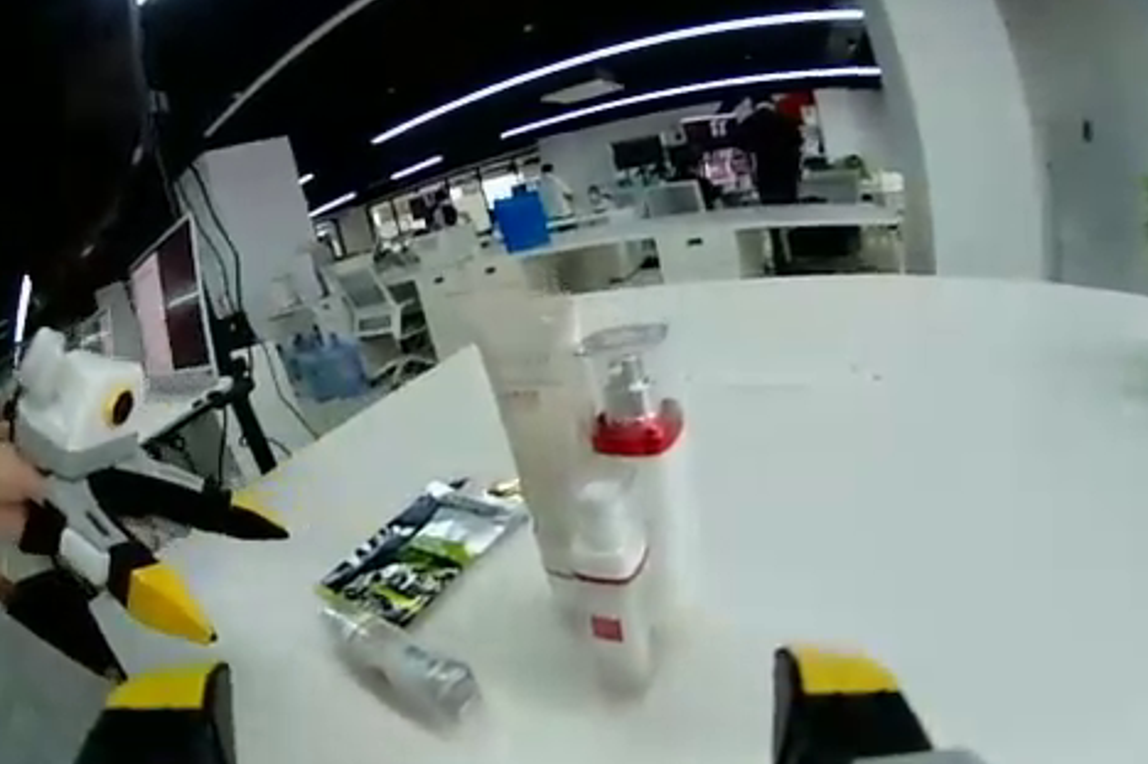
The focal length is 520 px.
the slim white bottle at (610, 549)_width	32 millimetres
